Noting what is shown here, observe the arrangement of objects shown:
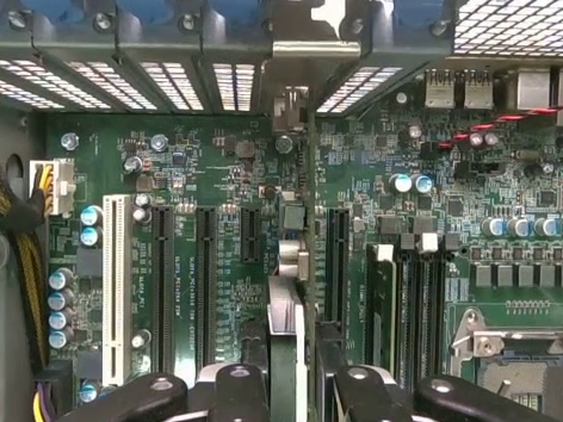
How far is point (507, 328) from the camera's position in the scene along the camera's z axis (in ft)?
0.770

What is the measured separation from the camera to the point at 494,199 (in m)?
0.231

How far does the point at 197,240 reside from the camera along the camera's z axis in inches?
8.59

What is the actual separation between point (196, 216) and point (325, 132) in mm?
73

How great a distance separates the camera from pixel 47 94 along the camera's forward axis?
169 millimetres

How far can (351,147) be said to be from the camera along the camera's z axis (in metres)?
0.224

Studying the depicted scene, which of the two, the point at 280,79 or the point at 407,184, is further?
the point at 407,184

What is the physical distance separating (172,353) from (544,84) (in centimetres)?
20.4

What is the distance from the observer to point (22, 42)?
0.108 m

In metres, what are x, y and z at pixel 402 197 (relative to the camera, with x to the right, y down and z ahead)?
(0.058, -0.007, 0.227)

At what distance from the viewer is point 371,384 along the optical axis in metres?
0.104

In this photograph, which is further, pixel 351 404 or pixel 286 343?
pixel 286 343

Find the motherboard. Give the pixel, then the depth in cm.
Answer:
(212, 157), 21.9 cm

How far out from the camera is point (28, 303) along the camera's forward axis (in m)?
0.205

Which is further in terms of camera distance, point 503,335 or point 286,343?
point 503,335

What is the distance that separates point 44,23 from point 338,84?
0.086 m

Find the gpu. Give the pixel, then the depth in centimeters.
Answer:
[288,348], 13.6 centimeters

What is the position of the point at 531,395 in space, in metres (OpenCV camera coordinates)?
(0.122, 0.090, 0.237)

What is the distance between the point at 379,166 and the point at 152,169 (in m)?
0.108
